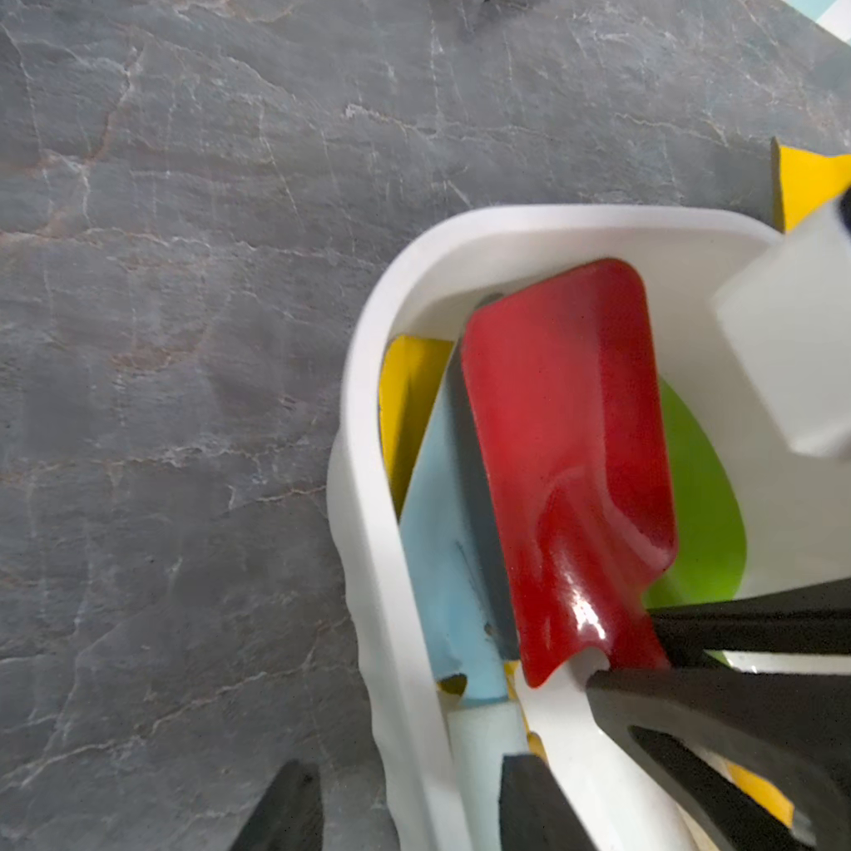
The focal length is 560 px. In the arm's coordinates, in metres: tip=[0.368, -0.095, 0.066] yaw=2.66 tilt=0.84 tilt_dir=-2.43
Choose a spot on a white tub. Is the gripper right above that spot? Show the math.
White tub: at (842, 539)
Where the gripper would land: (398, 797)
Gap right in the picture ≈ 0.156 m
Gap up in the picture ≈ 0.055 m
Picture right, in the arm's axes = (cos(yaw), sin(yaw)) = (cos(2.66), sin(2.66)) = (-0.886, 0.463)
Picture up, in the arm's axes = (-sin(yaw), cos(yaw)) = (-0.463, -0.886)
Move = gap right * picture right + gap up * picture up = 0.156 * (-0.886, 0.463) + 0.055 * (-0.463, -0.886) = (-0.164, 0.023) m
Target = tip + move = (0.368, -0.095) + (-0.164, 0.023) = (0.204, -0.072) m
Length of the move = sqrt((-0.164)^2 + 0.023^2) = 0.166 m
Lined up (within 0.02 m)? 0.166 >= 0.02, so no
